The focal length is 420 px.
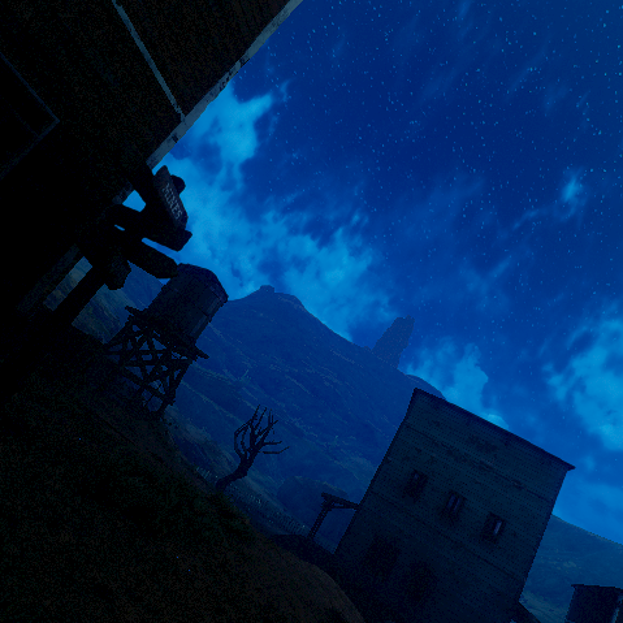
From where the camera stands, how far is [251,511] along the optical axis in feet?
94.7

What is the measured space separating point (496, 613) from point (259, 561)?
18759 mm

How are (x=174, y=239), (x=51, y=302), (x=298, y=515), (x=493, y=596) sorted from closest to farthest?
(x=174, y=239) < (x=493, y=596) < (x=51, y=302) < (x=298, y=515)

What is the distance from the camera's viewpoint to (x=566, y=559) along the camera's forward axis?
59898 mm

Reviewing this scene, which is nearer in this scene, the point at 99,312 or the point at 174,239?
the point at 174,239

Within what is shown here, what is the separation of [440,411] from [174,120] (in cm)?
2028

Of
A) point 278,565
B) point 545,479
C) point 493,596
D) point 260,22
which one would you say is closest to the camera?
point 278,565

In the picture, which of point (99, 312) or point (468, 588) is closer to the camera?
point (468, 588)

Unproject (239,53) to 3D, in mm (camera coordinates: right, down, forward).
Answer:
(-1272, -4465, 7587)

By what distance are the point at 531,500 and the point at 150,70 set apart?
23068mm

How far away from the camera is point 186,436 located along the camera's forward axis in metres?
35.4

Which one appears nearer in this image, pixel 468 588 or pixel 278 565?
pixel 278 565

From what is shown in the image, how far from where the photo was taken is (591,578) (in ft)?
181

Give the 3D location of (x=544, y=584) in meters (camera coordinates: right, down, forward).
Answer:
(30.20, 35.74, 52.51)

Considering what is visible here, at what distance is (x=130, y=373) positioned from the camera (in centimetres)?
1549

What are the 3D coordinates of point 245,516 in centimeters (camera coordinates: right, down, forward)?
(-126, 388, 752)

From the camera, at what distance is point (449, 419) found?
73.7 feet

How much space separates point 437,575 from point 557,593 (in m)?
46.7

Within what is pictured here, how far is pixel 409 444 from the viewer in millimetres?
22114

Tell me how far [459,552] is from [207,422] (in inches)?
1866

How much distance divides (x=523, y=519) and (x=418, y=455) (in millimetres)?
5599

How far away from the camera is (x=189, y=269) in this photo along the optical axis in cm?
1770

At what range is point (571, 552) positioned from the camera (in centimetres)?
6299
